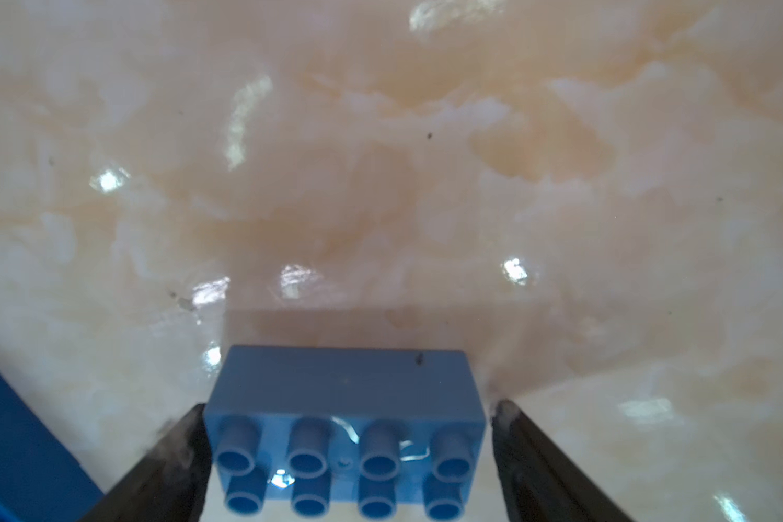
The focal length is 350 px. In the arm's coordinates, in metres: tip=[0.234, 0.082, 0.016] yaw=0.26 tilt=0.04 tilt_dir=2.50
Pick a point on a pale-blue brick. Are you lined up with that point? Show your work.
Pale-blue brick: at (343, 383)
Where the gripper would land: (351, 425)
Offset right in the picture ≈ -0.002 m
Offset up in the picture ≈ 0.018 m
Picture right, in the arm's axes = (cos(yaw), sin(yaw)) = (cos(0.26), sin(0.26)) = (0.966, 0.257)
Picture up, in the arm's axes = (-sin(yaw), cos(yaw)) = (-0.257, 0.966)
Move = offset right × picture right + offset up × picture up = -0.002 × (0.966, 0.257) + 0.018 × (-0.257, 0.966) = (-0.007, 0.017) m
Goal = tip + move = (0.234, 0.082) + (-0.007, 0.017) = (0.227, 0.099) m
Distance to move = √((-0.007)² + 0.017²) = 0.018 m
Lined up (within 0.02 m)? 0.018 < 0.02, so yes
